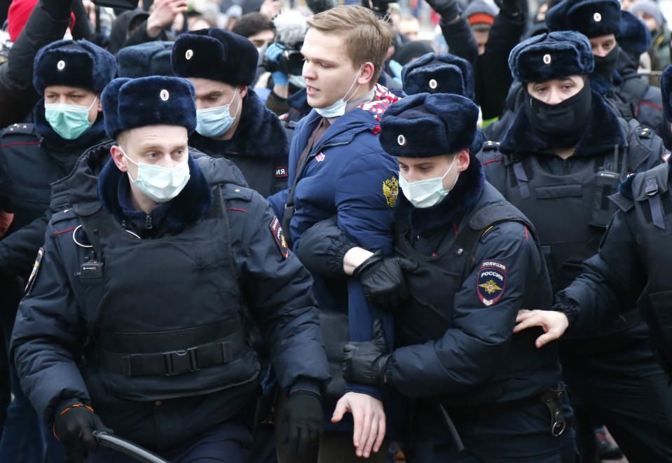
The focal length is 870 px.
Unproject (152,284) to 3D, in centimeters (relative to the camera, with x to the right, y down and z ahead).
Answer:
(-71, 20, 339)

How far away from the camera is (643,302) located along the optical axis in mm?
3689

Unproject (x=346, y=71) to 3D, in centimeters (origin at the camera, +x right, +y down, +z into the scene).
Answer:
(5, -79, 428)

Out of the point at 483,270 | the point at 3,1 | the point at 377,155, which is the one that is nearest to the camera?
the point at 483,270

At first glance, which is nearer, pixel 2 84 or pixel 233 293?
pixel 233 293

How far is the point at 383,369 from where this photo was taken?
3576 millimetres

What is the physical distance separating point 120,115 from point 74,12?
3.42m

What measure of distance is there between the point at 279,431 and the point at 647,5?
7.10m

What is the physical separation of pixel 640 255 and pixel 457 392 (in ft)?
3.28

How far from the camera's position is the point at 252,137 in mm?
5000

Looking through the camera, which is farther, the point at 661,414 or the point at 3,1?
the point at 3,1

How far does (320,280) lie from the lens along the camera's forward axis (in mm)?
4148

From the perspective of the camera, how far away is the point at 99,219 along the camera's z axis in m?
3.49

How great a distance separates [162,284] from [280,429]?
3.76 feet

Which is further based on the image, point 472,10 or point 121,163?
point 472,10

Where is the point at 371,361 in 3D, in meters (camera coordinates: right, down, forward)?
(0.15, 0.54, 3.60)

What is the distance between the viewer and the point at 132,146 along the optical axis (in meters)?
3.50

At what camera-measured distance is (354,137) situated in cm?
410

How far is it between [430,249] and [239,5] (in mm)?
10714

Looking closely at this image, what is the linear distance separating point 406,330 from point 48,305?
4.86ft

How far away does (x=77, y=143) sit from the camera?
509 centimetres

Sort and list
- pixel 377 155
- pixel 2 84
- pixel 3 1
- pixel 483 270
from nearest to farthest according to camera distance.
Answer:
pixel 483 270 < pixel 377 155 < pixel 2 84 < pixel 3 1

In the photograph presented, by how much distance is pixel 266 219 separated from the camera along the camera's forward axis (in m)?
3.64
